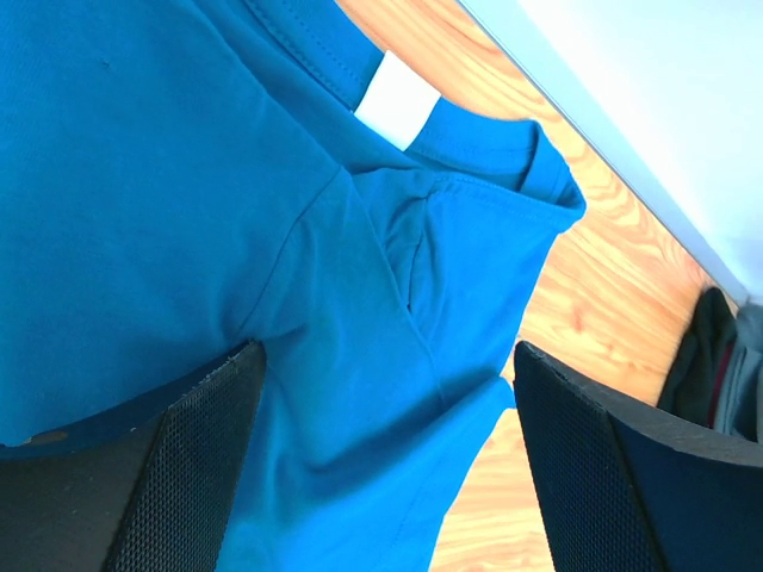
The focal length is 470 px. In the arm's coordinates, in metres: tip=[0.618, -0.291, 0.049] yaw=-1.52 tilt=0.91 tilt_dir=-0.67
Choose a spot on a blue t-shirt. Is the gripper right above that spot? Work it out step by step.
Blue t-shirt: at (199, 199)
Where the gripper would land: (350, 337)
Gap right in the image ≈ -0.047 m
Gap up in the image ≈ 0.049 m
Image right, in the arm's axes = (cos(yaw), sin(yaw)) = (cos(-1.52), sin(-1.52)) = (0.051, -0.999)
Image up, in the arm's axes = (-sin(yaw), cos(yaw)) = (0.999, 0.051)
Move = gap right × image right + gap up × image up = -0.047 × (0.051, -0.999) + 0.049 × (0.999, 0.051) = (0.047, 0.049) m
Target = tip + move = (0.618, -0.291) + (0.047, 0.049) = (0.665, -0.242) m
Length of the move = √(0.047² + 0.049²) = 0.068 m
Lined up (within 0.02 m)? 0.068 ≥ 0.02, so no
